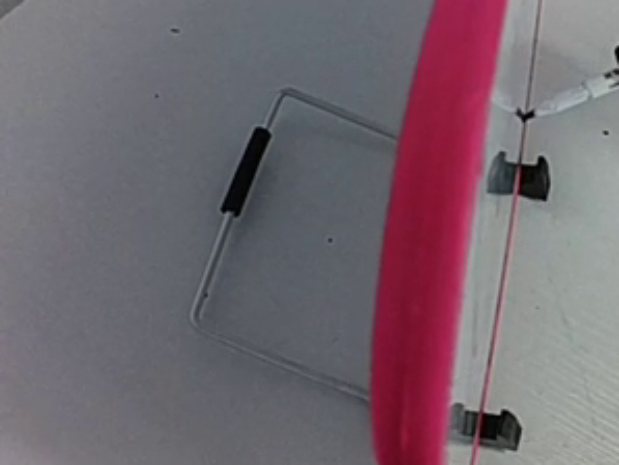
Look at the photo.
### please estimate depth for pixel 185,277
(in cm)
approximately 36.6 centimeters

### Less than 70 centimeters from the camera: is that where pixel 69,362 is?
yes

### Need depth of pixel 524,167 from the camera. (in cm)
approximately 41.0 centimeters

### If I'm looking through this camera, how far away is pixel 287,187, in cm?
approximately 39.8 centimeters

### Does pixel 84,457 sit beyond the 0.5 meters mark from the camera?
no

